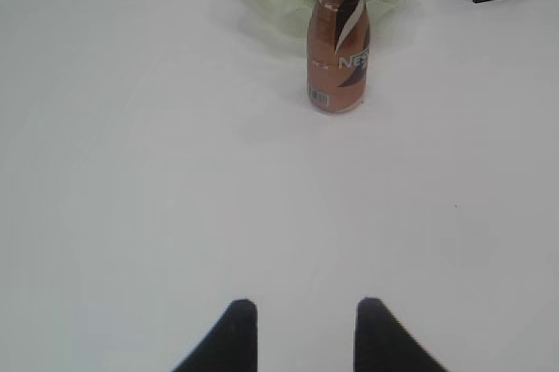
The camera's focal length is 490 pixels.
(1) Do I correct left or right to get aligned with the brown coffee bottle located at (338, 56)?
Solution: Compared with the jaws, the brown coffee bottle located at (338, 56) is off to the right.
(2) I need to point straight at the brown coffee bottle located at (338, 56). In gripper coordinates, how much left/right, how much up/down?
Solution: The sideways and vertical offset from the gripper's axis to the brown coffee bottle located at (338, 56) is 32mm to the right and 38mm up.
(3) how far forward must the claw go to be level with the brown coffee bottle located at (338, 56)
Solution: The remaining forward travel before the fingers are even with the brown coffee bottle located at (338, 56) is 353mm.
